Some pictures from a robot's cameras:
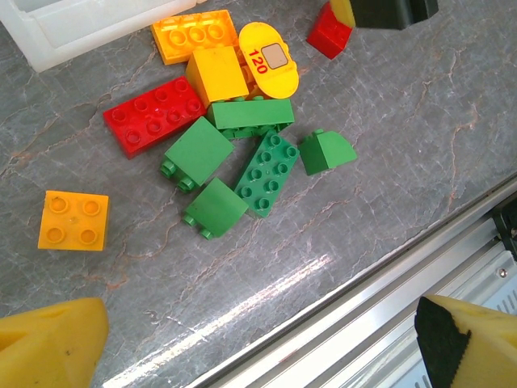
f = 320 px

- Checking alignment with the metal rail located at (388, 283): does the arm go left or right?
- right
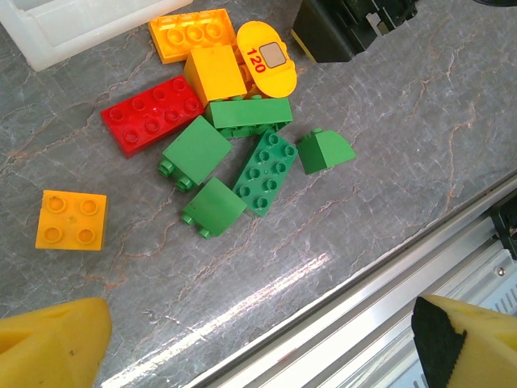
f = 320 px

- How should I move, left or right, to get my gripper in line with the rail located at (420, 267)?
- right
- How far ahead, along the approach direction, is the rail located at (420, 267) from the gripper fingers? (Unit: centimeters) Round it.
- ~19 cm
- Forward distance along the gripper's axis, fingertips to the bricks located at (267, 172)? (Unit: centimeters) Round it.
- ~16 cm
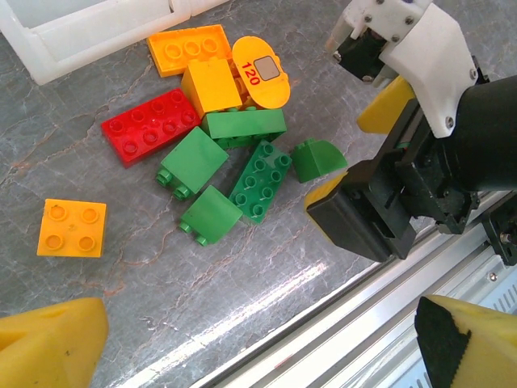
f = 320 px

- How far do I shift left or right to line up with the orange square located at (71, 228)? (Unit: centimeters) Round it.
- left 11 cm
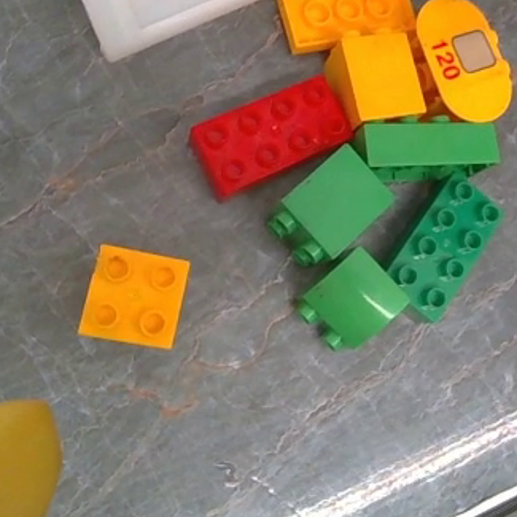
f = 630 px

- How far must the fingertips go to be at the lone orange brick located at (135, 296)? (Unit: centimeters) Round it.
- ~14 cm
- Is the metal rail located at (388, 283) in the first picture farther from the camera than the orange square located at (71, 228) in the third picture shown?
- yes
